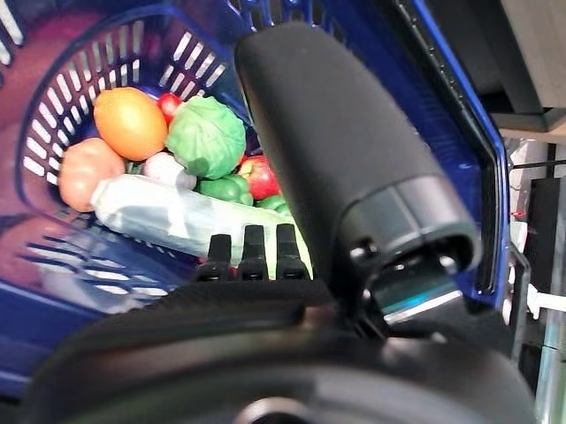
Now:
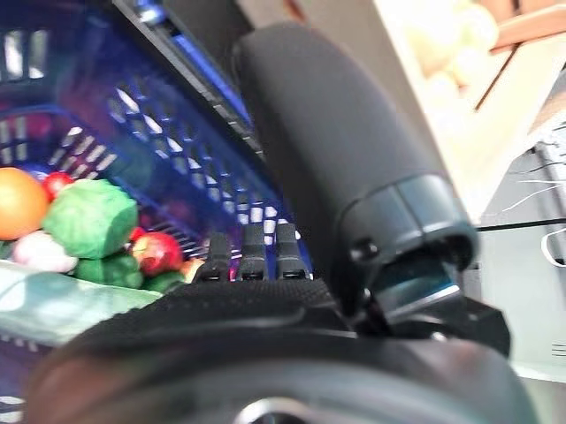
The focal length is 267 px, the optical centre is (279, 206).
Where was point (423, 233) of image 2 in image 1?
on the gripper
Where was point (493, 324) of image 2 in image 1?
on the gripper
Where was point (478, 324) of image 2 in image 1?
on the gripper
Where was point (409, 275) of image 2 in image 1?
on the gripper
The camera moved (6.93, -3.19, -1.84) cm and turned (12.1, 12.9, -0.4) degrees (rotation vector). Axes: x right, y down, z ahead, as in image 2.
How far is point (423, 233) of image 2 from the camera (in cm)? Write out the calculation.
Same point in image 1: it moves with the camera, so can't triangulate
Depth by eye ≈ 4.9 cm
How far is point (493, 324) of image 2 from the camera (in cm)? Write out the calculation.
Same point in image 1: it moves with the camera, so can't triangulate
Depth by eye ≈ 5.3 cm
